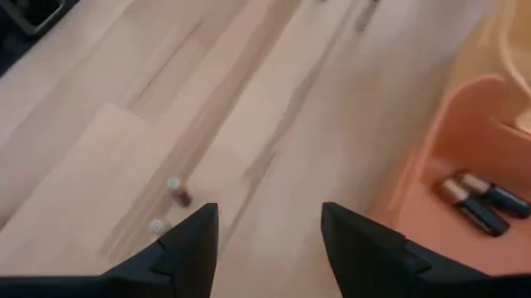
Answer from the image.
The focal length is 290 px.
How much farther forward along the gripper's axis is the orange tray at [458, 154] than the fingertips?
Along where the gripper points, the separation between its tips and the orange tray at [458, 154] is 95 millimeters.
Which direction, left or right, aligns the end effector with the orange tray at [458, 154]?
Aligning the TCP with the orange tray at [458, 154] requires a shift to the right.
